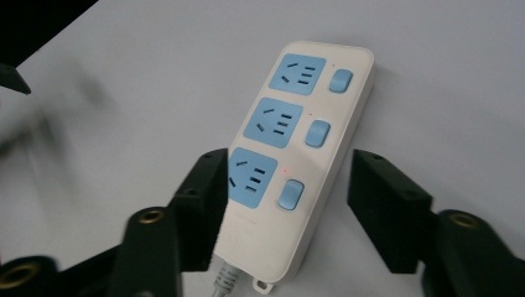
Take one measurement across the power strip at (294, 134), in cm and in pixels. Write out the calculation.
Physical size ≈ 16.2 cm
Opposite edges: (240, 267), (331, 45)
Size in the image = √((331 − 240)² + (267 − 45)²) = 240 px
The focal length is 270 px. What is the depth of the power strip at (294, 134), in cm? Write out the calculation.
Depth = focal length × physical size / size in the image = 270 × 16.2 / 240 = 18.2 cm
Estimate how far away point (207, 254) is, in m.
0.075
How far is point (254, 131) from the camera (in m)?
0.186
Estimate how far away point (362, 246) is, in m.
0.161
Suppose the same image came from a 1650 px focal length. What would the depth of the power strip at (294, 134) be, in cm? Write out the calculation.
Depth = focal length × physical size / size in the image = 1650 × 16.2 / 240 = 111.4 cm
